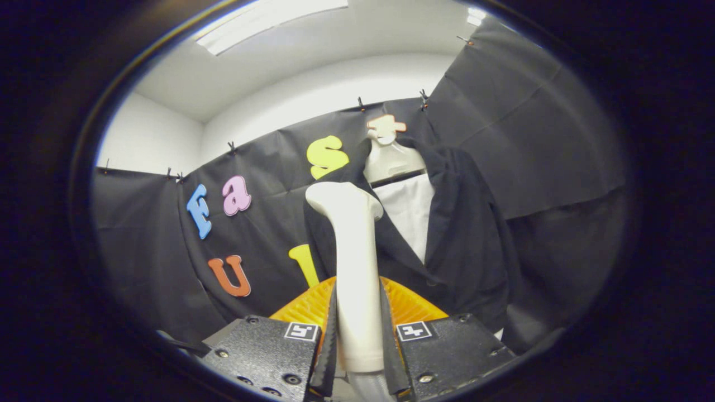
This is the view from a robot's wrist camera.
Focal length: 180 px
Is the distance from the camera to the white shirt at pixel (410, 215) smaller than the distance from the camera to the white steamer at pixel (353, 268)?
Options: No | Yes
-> No
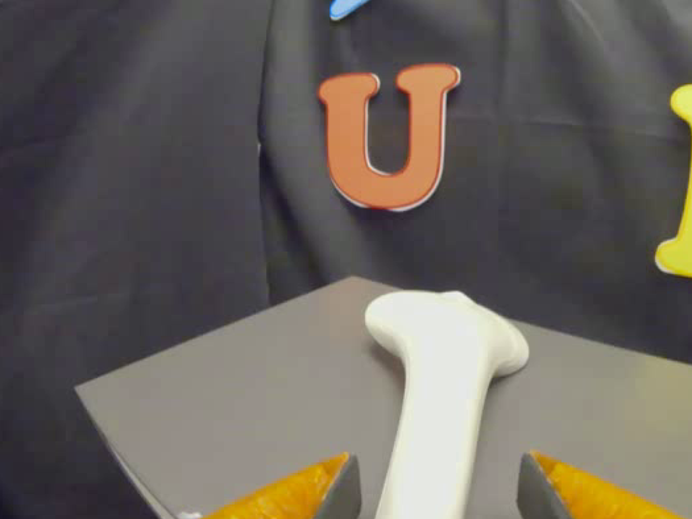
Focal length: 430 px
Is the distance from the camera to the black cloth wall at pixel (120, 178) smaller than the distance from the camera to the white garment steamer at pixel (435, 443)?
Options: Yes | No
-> No
